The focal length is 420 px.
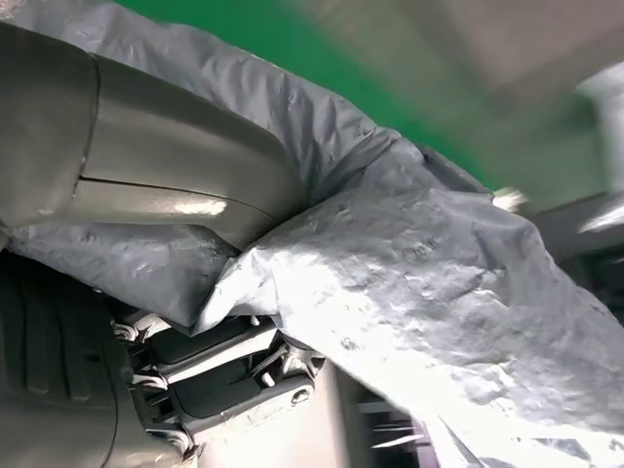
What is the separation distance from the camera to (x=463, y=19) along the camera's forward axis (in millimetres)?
271

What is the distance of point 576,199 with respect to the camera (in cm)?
65.8

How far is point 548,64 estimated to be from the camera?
0.322 m

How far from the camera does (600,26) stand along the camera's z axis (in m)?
0.295

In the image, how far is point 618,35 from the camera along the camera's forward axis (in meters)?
0.305
